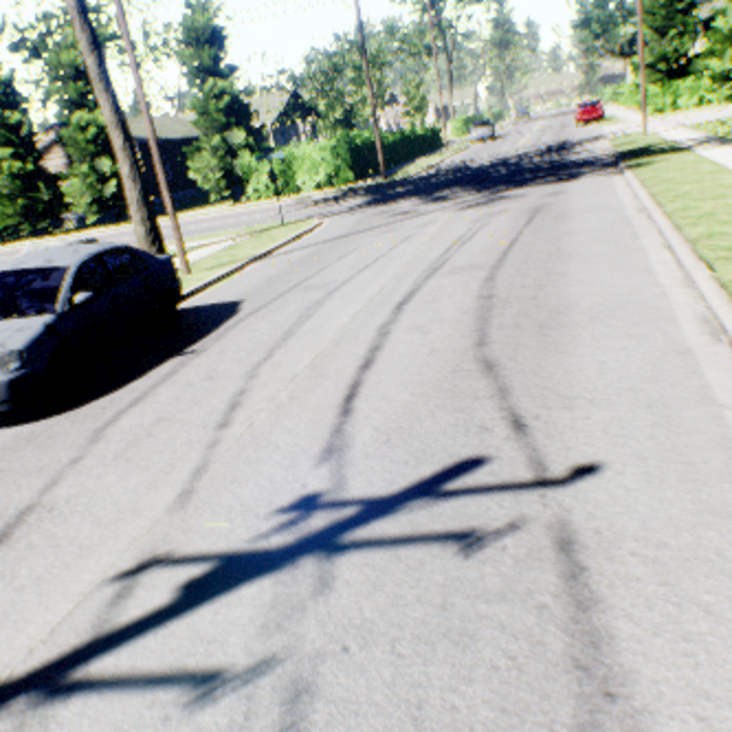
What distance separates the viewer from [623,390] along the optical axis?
241 inches

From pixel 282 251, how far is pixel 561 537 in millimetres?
14876

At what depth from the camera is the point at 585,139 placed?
3727 cm

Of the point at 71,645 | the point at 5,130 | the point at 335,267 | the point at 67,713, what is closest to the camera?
the point at 67,713

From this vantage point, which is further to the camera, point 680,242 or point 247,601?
point 680,242

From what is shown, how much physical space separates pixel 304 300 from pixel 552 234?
5091mm

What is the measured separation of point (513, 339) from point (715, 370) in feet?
7.25

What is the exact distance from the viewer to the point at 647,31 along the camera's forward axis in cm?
5013

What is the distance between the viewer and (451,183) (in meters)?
27.6

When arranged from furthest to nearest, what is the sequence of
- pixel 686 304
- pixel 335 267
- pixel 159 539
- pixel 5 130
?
pixel 5 130
pixel 335 267
pixel 686 304
pixel 159 539

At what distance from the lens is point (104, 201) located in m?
41.8

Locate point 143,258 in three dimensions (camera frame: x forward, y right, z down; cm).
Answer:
(1091, -351, -169)

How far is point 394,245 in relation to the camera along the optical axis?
51.6 ft

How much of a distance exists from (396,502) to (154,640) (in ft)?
6.05

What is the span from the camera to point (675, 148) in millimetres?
23710

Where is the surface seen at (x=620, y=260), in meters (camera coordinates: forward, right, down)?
(10.63, 3.74, -1.56)

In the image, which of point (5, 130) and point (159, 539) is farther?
point (5, 130)

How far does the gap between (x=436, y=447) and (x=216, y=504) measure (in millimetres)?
1778

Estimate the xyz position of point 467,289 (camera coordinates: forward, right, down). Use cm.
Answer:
(1056, 148, -114)

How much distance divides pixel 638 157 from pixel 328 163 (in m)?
18.4

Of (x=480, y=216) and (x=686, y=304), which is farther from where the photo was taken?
(x=480, y=216)

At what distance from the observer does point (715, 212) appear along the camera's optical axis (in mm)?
12256

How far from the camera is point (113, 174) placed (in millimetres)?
40481
